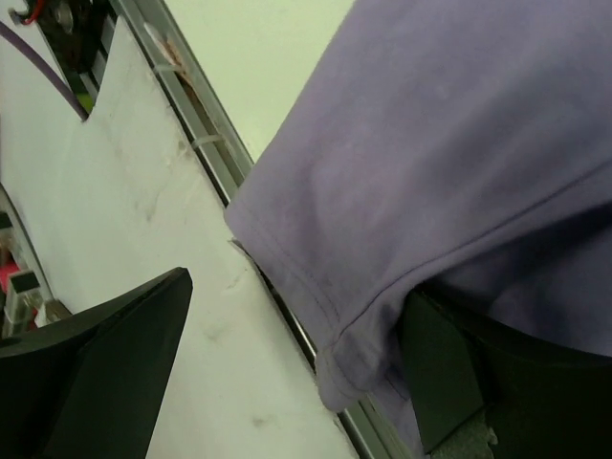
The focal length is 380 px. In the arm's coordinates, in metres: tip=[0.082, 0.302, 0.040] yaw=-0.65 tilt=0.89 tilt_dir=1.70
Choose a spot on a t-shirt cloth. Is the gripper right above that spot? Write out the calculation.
T-shirt cloth: pixel (438, 155)
Where the gripper would land: (315, 266)
Gap right in the image ≈ 0.047 m
Gap up in the image ≈ 0.049 m
Image right, in the arm's axes = (cos(yaw), sin(yaw)) = (cos(-0.65), sin(-0.65)) = (0.796, -0.605)
Image up, in the arm's axes = (-sin(yaw), cos(yaw)) = (0.605, 0.796)
Move = gap right * image right + gap up * image up = 0.047 * (0.796, -0.605) + 0.049 * (0.605, 0.796) = (0.067, 0.011) m
Goal = tip + move = (0.082, 0.302) + (0.067, 0.011) = (0.149, 0.313) m
Distance to move = sqrt(0.067^2 + 0.011^2) = 0.068 m
Lined up (within 0.02 m)? 0.068 >= 0.02, so no
